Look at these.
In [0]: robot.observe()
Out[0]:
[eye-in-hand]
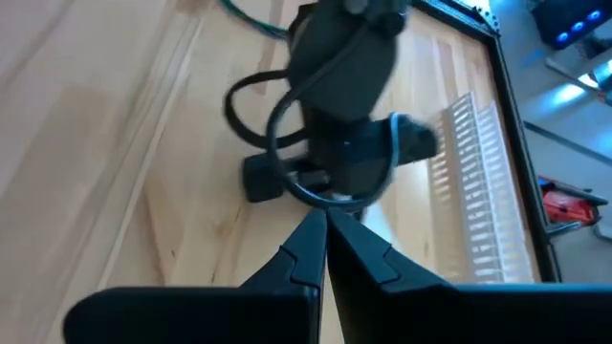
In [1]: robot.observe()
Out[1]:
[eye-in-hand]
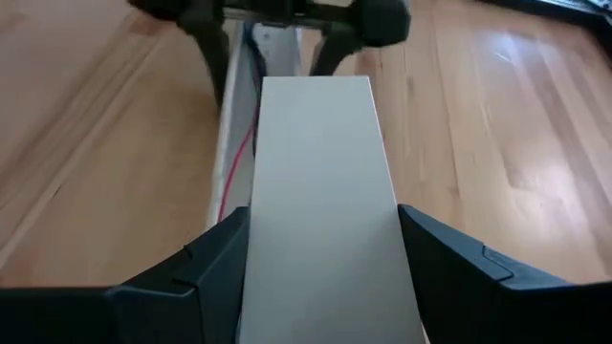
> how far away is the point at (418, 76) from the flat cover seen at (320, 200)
249 mm
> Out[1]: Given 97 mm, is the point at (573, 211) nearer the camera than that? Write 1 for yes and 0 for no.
0
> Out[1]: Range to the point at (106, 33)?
278 mm
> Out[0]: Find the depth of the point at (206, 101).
327 mm
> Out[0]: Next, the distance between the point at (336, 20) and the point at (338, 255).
130 mm
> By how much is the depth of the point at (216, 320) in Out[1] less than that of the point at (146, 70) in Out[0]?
245 mm
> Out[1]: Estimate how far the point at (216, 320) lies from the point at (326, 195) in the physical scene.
50 mm
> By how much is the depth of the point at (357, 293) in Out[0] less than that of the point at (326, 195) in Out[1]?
33 mm
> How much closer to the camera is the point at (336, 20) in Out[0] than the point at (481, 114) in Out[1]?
122 mm
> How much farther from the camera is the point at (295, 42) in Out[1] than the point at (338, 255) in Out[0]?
167 mm
